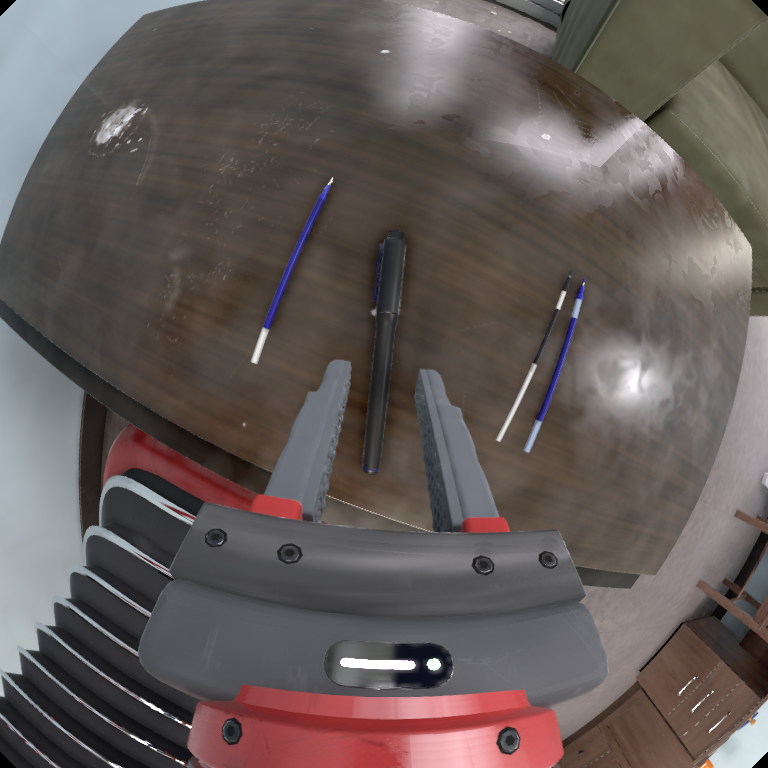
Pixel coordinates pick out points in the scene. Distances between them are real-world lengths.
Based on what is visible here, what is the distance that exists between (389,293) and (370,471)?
4.08 inches

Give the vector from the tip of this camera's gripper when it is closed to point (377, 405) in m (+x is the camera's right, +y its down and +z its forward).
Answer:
(-0.003, 0.015, 0.013)

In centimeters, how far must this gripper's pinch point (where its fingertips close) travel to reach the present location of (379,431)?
3.4

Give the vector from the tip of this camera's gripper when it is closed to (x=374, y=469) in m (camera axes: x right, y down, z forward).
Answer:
(-0.005, 0.053, 0.018)

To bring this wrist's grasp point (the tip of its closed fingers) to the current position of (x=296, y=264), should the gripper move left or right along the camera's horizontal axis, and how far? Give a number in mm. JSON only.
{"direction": "left", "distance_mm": 53}

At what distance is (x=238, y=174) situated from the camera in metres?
0.172

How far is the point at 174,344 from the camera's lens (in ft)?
0.604

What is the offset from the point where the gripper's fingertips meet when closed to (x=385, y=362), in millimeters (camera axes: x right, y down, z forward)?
(1, -10, 10)

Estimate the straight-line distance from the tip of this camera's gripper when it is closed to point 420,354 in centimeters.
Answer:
3.4

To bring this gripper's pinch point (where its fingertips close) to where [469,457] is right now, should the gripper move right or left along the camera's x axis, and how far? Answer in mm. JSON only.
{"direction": "right", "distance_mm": 28}

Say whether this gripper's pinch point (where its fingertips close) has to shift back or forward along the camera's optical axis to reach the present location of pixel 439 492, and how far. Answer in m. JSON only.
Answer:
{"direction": "back", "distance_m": 0.077}

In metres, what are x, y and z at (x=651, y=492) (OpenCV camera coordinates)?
(0.244, 0.099, 0.209)

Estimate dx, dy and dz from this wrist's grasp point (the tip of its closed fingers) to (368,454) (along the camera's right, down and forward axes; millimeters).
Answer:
(-9, 44, 17)

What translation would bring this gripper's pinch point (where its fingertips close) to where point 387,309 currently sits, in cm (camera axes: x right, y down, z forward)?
(0.2, -3.9, 0.6)

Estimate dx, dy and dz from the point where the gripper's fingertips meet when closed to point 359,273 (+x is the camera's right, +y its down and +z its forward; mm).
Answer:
(-14, -64, 15)

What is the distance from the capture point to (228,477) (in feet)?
0.706

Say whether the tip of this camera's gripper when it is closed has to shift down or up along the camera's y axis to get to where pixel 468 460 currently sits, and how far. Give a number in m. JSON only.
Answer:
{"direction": "down", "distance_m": 0.027}

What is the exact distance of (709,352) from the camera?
0.646ft
